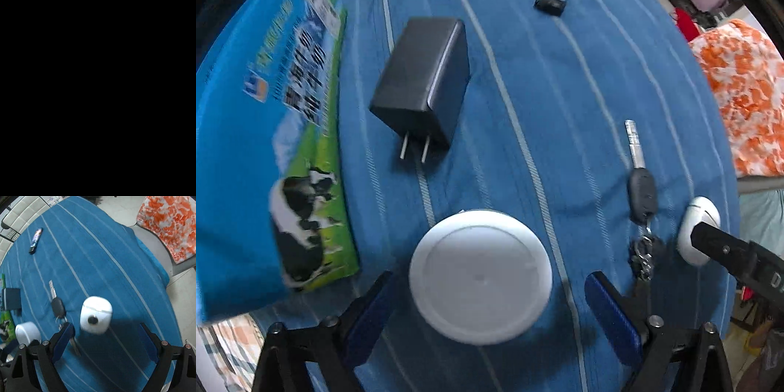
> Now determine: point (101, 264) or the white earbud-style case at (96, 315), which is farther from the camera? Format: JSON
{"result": "point (101, 264)"}
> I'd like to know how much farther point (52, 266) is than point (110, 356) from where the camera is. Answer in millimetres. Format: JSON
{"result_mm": 25}
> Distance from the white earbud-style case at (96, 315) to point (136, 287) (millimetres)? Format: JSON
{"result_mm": 77}
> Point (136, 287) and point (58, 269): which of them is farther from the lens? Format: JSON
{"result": "point (58, 269)"}
